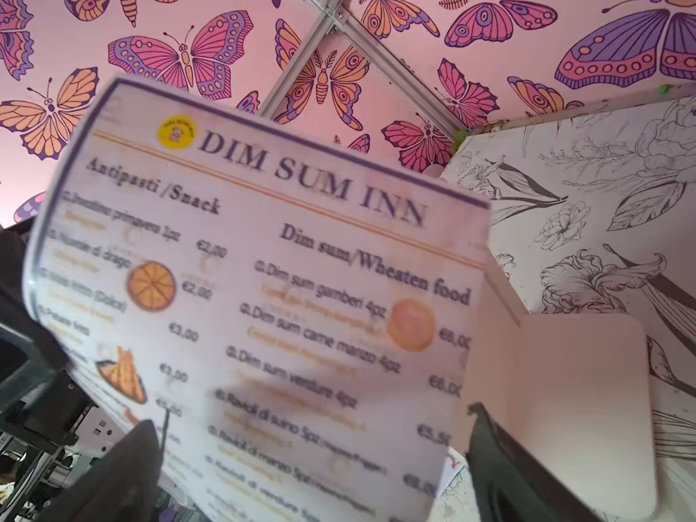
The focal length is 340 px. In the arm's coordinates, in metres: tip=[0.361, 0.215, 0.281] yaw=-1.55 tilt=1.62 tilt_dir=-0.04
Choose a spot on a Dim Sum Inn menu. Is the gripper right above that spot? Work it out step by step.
Dim Sum Inn menu: pixel (265, 315)
Going straight down, the gripper lands at: (313, 439)
Error right in the image ≈ 0.017 m (as if seen from straight overhead; perspective puts the point's pixel left of the landing spot)
Error up in the image ≈ 0.010 m
Image right, in the arm's axes = (cos(yaw), sin(yaw)) = (cos(-1.55), sin(-1.55)) = (0.021, -1.000)
Image up, in the arm's axes = (-sin(yaw), cos(yaw)) = (1.000, 0.021)
Move = error right × image right + error up × image up = 0.017 × (0.021, -1.000) + 0.010 × (1.000, 0.021) = (0.010, -0.017) m
New position = tip + move = (0.361, 0.215) + (0.010, -0.017) = (0.371, 0.198) m
Length of the move = √(0.010² + (-0.017)²) = 0.01972 m
Lined up (within 0.02 m)? 0.01972 < 0.02, so yes
